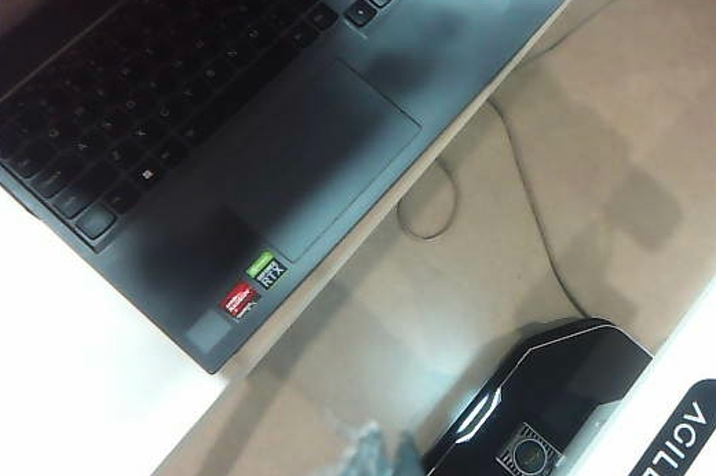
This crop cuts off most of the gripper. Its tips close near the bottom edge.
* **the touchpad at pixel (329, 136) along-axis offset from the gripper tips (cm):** 30.7
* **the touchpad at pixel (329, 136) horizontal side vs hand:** left
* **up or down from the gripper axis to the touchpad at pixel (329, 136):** down
